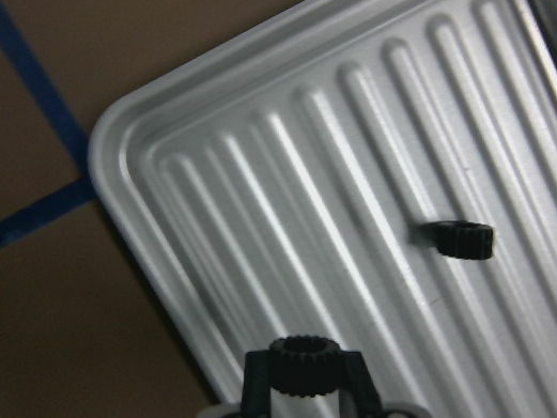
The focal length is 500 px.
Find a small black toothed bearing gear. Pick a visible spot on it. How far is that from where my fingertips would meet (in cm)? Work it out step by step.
Where the fingertips would meet: at (303, 382), depth ≈ 16.0 cm
Small black toothed bearing gear: at (304, 360), depth ≈ 14.5 cm
Forward = object depth - fingertip depth = 14.5 - 16.0 = -1.5 cm
Right of the fingertips ≈ -0.1 cm
Down from the fingertips ≈ -1.2 cm
Distance = sqrt(forward^2 + right^2 + down^2) = sqrt((-1.5)^2 + (-0.1)^2 + (-1.2)^2) = 1.9 cm
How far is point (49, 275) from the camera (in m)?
0.210
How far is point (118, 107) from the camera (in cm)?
19.1
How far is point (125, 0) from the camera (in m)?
0.195
